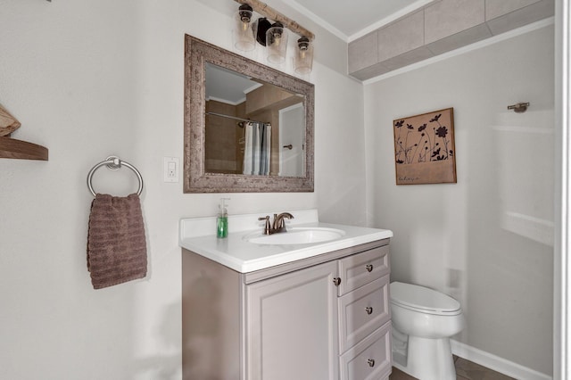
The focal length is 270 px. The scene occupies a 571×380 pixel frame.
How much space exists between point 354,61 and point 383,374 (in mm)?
2208

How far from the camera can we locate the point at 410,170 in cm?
212

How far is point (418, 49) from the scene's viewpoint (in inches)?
74.4

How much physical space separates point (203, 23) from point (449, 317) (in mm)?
2096

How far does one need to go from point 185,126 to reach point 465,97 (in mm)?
1872

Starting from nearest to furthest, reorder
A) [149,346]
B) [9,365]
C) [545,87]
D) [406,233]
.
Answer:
[9,365] < [149,346] < [545,87] < [406,233]

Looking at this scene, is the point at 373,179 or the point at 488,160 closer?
the point at 488,160

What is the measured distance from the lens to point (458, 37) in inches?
69.2

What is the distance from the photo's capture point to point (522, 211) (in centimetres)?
165

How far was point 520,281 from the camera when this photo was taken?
1.66m

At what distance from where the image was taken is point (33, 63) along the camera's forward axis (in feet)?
3.14

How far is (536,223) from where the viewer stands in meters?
1.60

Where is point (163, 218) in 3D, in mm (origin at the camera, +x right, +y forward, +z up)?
(-567, 1247, -131)

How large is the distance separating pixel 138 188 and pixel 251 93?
2.73 feet

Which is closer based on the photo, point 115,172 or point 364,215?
point 115,172

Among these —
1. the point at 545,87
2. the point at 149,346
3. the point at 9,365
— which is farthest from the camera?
the point at 545,87

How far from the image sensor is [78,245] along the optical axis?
40.7 inches

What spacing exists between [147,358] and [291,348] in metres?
0.65

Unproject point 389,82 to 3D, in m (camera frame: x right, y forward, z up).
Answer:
(0.89, 2.28, 0.92)

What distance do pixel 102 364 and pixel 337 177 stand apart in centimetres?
178

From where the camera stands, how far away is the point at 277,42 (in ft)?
5.35

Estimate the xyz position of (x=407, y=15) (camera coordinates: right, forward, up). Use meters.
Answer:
(0.87, 1.92, 1.25)

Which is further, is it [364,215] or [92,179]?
[364,215]
